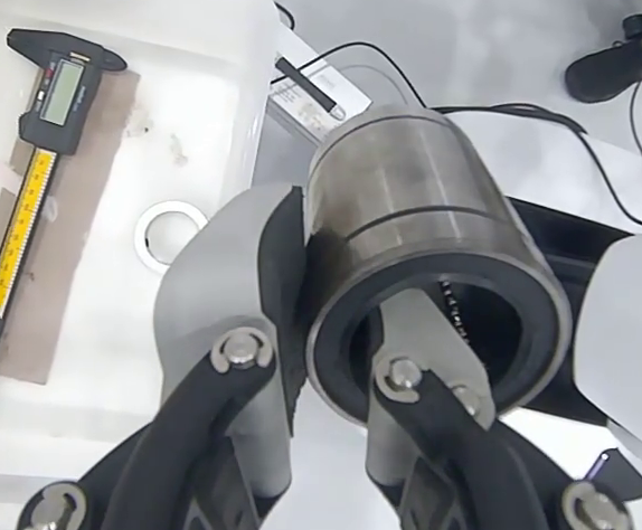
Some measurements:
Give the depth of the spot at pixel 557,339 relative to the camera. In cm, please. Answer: 11.9 cm
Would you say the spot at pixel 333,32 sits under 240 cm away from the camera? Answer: Yes
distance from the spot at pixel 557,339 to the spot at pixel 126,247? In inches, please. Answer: 12.1 in
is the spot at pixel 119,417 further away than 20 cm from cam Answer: Yes
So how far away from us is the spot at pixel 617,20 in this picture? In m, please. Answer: 1.199 m
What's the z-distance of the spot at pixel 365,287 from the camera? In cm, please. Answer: 11.0 cm
